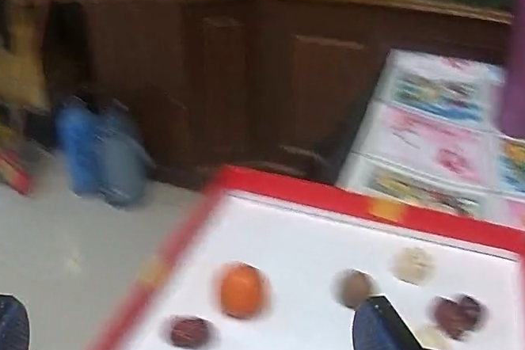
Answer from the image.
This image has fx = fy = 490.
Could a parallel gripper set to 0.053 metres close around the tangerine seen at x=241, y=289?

Yes

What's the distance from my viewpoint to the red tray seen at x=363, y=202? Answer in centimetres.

36.6 centimetres

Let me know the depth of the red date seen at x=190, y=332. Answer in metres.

0.272 metres

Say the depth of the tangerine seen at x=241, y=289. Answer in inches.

11.2 inches

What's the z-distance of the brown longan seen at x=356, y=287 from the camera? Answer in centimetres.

29.2 centimetres

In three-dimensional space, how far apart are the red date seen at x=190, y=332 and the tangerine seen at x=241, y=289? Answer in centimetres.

4.1 centimetres

